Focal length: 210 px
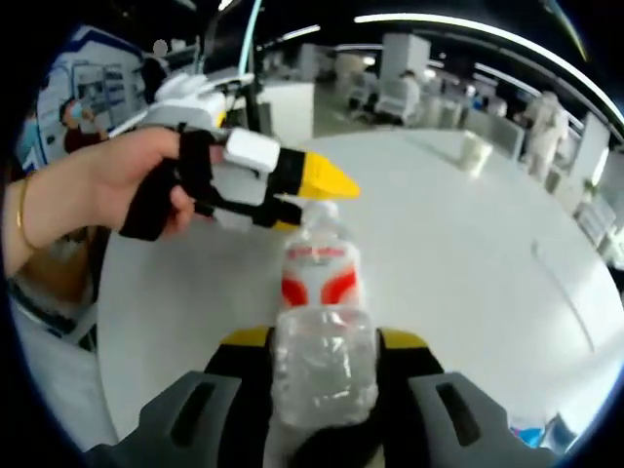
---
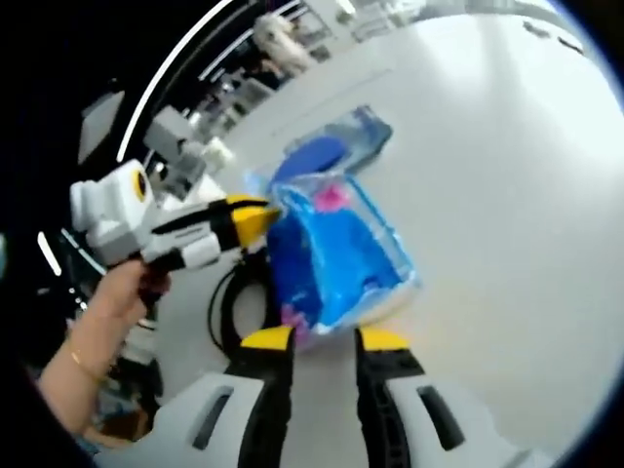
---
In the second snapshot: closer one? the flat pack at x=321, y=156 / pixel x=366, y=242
pixel x=366, y=242

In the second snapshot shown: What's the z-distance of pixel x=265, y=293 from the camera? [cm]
approx. 17.8 cm

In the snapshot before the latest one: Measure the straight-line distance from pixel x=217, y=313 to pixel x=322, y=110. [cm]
approx. 391.2 cm

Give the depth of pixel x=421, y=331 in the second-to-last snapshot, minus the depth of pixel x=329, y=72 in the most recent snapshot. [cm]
-33.7 cm

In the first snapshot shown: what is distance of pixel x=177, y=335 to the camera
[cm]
approx. 12.9 cm

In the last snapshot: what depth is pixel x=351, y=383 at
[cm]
approx. 11.1 cm

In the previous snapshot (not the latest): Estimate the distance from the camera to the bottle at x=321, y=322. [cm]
approx. 9.2 cm

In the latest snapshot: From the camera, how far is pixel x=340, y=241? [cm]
approx. 15.3 cm

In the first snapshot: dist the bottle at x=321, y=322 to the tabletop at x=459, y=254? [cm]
approx. 19.1 cm

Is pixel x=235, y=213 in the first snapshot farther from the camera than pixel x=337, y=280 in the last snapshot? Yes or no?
yes

